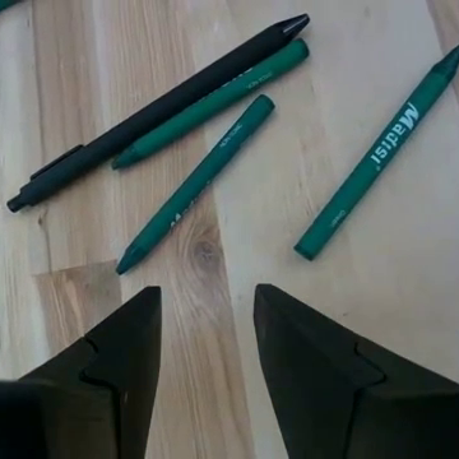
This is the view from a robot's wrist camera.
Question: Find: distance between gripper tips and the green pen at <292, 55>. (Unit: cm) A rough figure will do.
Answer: The gap is 10 cm.

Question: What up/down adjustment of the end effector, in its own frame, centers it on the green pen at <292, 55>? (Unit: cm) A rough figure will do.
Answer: Go 7 cm up.

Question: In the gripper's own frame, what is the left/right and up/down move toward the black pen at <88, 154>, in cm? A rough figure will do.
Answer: Move the gripper 5 cm to the left and 3 cm up.

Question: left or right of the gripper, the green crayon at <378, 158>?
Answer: Pretty sure it's right.

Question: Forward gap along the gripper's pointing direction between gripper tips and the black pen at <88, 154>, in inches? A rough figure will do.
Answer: 3 in along the approach axis.

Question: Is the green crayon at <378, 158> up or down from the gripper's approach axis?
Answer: The gripper should go up.

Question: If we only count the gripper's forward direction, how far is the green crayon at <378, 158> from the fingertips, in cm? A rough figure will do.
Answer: 4 cm or so.

